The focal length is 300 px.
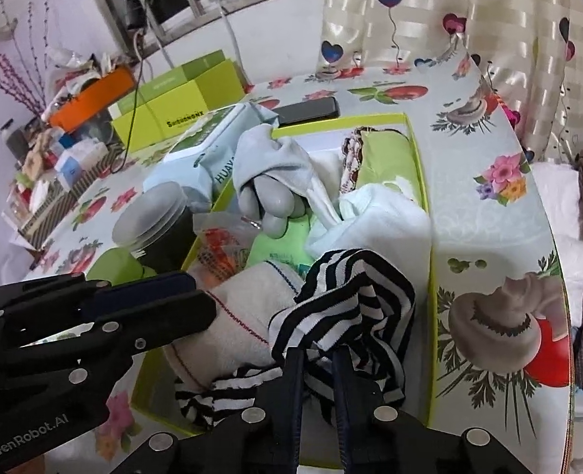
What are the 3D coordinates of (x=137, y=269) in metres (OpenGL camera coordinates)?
(-0.106, -0.019, -0.186)

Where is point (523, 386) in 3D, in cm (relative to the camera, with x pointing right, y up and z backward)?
(11.4, -6.9, -10.0)

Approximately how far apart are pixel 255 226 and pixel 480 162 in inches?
7.73

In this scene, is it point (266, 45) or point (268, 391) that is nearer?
point (268, 391)

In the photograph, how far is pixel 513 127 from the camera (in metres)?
0.426

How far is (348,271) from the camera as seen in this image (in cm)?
11.0

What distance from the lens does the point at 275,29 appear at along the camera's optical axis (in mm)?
514

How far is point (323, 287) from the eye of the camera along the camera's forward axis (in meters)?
0.122

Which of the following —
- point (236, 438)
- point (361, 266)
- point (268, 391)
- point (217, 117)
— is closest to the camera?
point (236, 438)

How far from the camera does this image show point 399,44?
1.429ft

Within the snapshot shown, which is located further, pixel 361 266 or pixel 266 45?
pixel 266 45

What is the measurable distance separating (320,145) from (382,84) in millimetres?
242

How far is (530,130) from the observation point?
0.387 metres

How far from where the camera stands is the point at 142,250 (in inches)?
7.80

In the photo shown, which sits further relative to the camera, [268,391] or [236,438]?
[268,391]

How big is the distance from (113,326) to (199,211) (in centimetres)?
15.8

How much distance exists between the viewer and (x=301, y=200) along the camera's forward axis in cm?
17.5

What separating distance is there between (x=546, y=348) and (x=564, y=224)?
358mm

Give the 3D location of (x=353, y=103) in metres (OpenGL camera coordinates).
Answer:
(0.084, 0.194, -0.398)

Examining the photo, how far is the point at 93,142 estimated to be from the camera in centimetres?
66.4

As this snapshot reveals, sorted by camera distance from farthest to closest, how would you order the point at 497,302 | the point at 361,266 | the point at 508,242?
the point at 508,242
the point at 497,302
the point at 361,266

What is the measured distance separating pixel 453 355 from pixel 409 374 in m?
0.029

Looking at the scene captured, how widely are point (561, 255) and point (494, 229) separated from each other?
0.261 m
